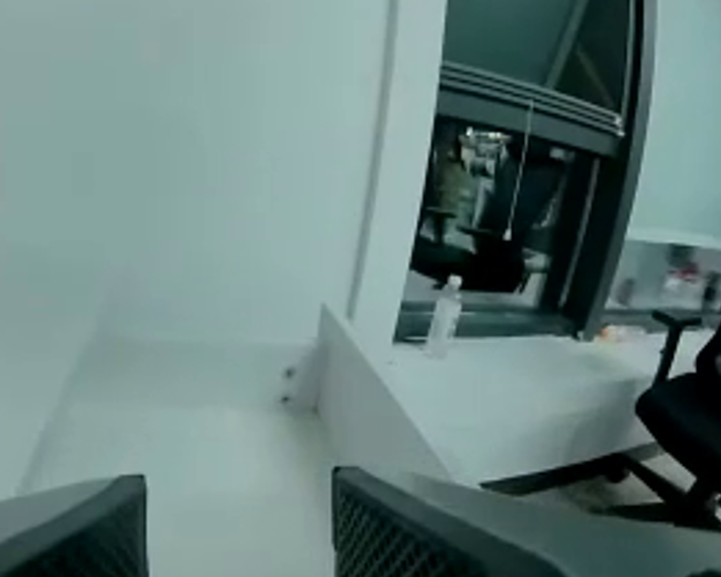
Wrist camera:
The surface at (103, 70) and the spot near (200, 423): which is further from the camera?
Farther: the surface at (103, 70)

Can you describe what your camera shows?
Two dark, textured gripper fingers point toward a white surface with low panels, with a bottle by a dark-framed window and a black office chair to the right.

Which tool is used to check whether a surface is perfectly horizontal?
A spirit level

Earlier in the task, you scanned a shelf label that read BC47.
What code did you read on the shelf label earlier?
The shelf label read BC47.

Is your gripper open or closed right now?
My gripper is open, with a clear gap between its two fingers.

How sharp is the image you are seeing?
Rather soft and blurry

